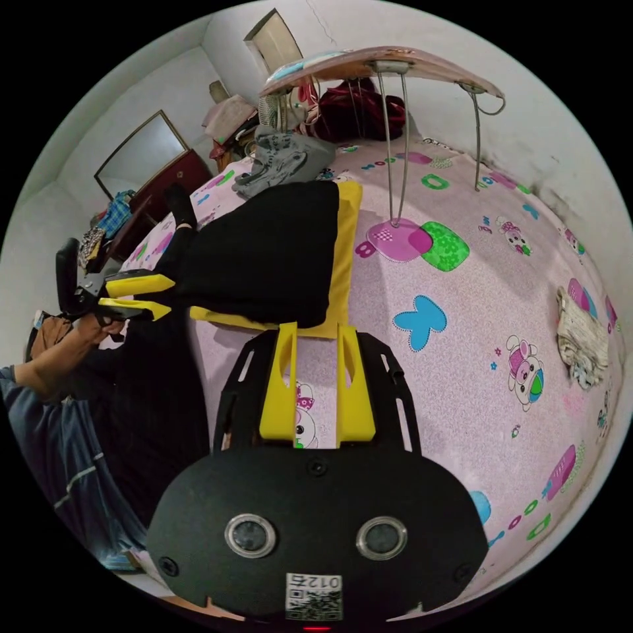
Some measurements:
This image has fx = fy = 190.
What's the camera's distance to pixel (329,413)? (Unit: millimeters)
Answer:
roughly 329mm
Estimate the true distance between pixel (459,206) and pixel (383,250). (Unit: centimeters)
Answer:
roughly 36.3cm
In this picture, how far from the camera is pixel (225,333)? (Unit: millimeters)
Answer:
roughly 451mm
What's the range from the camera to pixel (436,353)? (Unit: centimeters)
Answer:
roughly 31.4cm
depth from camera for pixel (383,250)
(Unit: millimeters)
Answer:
roughly 421mm
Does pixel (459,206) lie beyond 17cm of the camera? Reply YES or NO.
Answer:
YES
